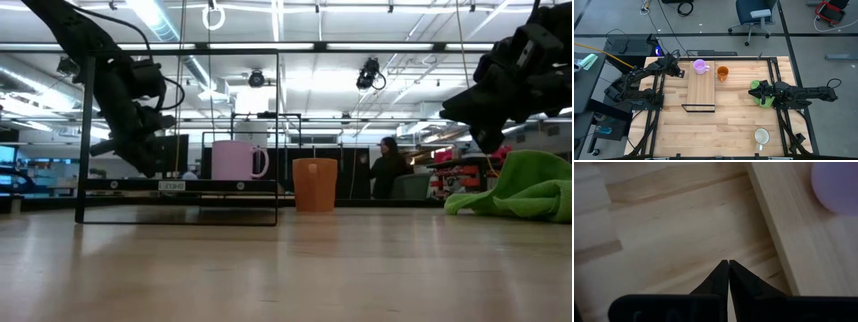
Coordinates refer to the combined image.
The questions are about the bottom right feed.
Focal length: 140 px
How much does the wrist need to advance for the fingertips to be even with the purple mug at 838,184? 3.7 centimetres
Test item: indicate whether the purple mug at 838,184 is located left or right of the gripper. Right
